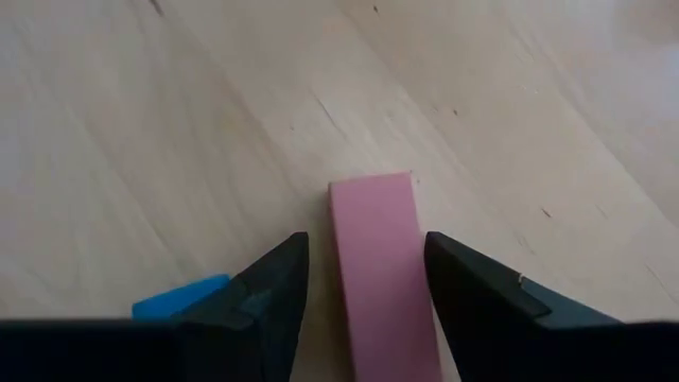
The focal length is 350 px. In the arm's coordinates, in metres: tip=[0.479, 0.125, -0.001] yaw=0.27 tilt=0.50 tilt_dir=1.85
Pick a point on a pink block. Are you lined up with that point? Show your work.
Pink block: at (379, 270)
Where the gripper would land: (371, 249)
Gap right in the picture ~ 0.001 m
Gap up in the picture ~ -0.005 m
Picture right, in the arm's axes = (cos(yaw), sin(yaw)) = (cos(0.27), sin(0.27)) = (0.964, 0.267)
Picture up, in the arm's axes = (-sin(yaw), cos(yaw)) = (-0.267, 0.964)
Move = gap right * picture right + gap up * picture up = 0.001 * (0.964, 0.267) + (-0.005) * (-0.267, 0.964) = (0.002, -0.005) m
Target = tip + move = (0.479, 0.125) + (0.002, -0.005) = (0.481, 0.120) m
Distance to move = sqrt(0.002**2 + (-0.005)**2) = 0.005 m
Lined up (within 0.02 m)? 0.005 < 0.02, so yes
